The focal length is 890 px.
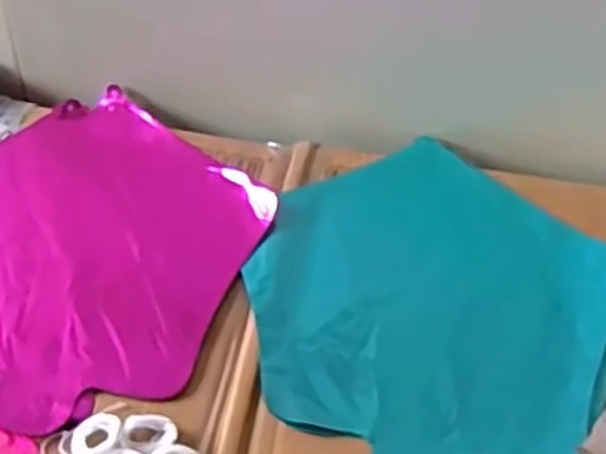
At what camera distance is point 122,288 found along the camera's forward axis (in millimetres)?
549

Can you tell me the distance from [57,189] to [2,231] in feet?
0.17

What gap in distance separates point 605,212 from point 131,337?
0.33 m

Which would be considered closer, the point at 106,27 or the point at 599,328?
the point at 599,328

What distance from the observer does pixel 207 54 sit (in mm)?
682

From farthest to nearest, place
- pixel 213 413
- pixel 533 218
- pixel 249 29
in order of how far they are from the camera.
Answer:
pixel 249 29
pixel 533 218
pixel 213 413

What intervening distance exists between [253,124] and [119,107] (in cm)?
10.8

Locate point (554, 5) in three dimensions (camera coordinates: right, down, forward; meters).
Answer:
(0.189, -0.171, 0.712)

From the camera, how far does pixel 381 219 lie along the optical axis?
1.972 ft

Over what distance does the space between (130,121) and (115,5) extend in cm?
8.9

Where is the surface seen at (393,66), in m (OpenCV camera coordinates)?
(0.070, -0.128, 0.719)

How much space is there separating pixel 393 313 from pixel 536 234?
116 mm

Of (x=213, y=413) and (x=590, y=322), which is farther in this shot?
(x=590, y=322)

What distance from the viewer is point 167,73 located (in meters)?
0.69

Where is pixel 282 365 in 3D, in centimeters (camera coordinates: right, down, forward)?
(-1.3, 7.9, 51.7)

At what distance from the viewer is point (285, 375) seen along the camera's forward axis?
20.16 inches

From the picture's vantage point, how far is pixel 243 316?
0.54m

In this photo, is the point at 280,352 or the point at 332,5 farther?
the point at 332,5

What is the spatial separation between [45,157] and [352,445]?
1.003ft

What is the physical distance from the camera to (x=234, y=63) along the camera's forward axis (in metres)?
0.69

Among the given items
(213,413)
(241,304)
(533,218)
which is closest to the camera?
(213,413)

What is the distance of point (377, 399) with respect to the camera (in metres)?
0.51

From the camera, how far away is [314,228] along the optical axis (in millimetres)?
591
